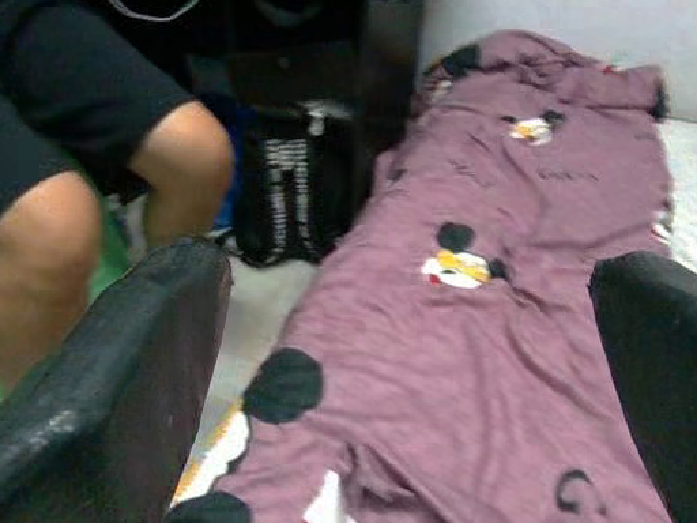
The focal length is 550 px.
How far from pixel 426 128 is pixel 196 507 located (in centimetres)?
78.8

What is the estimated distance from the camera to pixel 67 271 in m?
0.602

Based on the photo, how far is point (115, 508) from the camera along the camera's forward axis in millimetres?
64

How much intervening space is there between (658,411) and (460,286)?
59.6cm

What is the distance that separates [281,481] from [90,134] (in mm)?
523

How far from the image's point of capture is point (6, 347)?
0.654m

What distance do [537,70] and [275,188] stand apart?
2.013 ft

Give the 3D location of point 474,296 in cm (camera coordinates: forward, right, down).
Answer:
(65.1, 14.8, 4.0)

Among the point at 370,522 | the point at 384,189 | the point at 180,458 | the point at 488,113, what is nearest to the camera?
the point at 180,458

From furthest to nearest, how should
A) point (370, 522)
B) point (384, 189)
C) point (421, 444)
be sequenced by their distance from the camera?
point (384, 189)
point (421, 444)
point (370, 522)

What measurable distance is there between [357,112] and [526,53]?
395 millimetres

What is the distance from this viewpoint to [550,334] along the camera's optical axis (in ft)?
1.940

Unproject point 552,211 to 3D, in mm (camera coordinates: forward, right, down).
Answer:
(785, 292, -72)

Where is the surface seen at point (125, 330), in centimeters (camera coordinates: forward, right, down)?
(6.7, -2.6, 0.8)

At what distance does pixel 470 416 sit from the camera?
0.520 metres

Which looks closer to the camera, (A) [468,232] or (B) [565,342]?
(B) [565,342]

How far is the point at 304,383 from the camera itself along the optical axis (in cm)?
55.1

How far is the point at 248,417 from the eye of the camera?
0.535 metres

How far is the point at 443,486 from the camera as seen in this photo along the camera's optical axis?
384 mm

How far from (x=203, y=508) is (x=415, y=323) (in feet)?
0.935

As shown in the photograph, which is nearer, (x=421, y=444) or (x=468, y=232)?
(x=421, y=444)

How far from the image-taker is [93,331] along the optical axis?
66 mm

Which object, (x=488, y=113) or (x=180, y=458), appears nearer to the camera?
(x=180, y=458)
